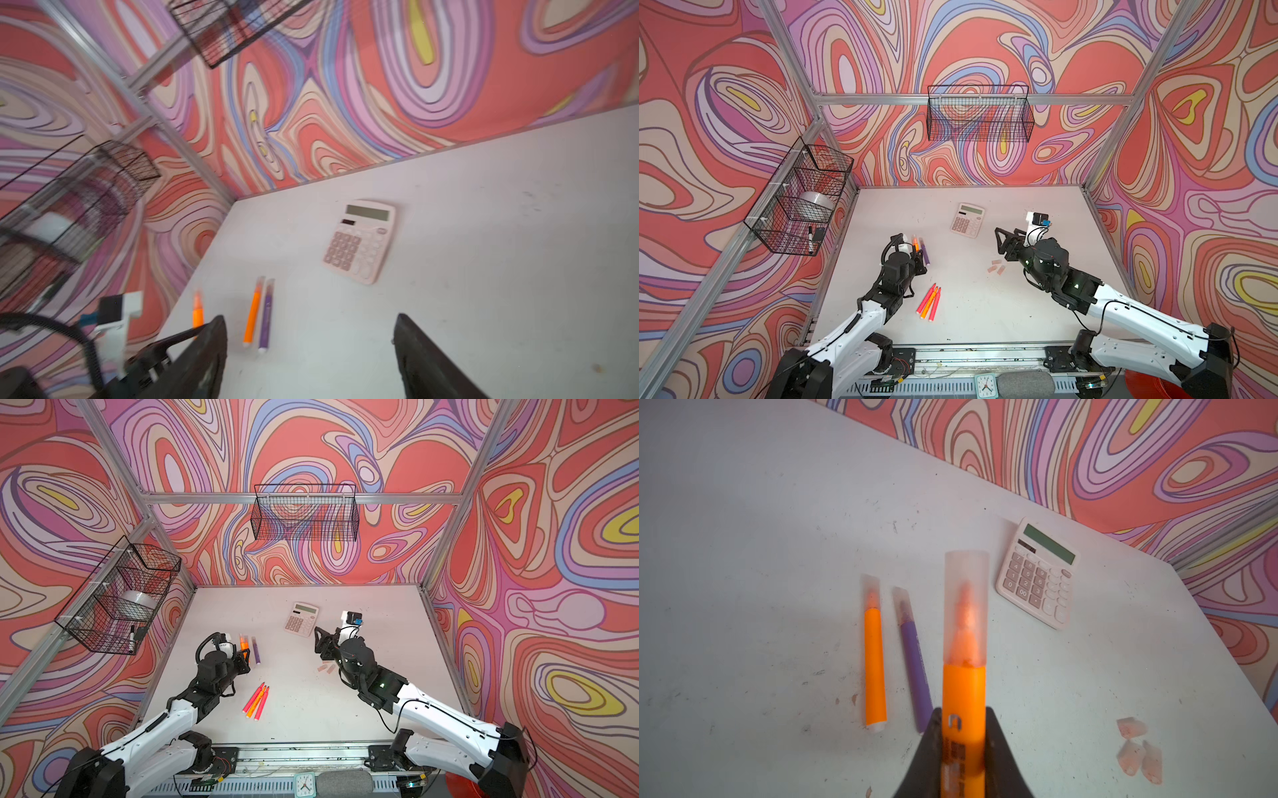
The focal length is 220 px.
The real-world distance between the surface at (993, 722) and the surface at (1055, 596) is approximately 29.0 centimeters.
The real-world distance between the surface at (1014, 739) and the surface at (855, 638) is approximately 17.9 centimeters.
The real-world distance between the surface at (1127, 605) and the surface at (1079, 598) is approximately 13.6 centimeters.
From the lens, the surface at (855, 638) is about 20.8 centimeters away.
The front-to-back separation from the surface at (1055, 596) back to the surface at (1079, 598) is 5.7 centimeters.
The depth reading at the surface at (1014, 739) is 22.2 centimeters.
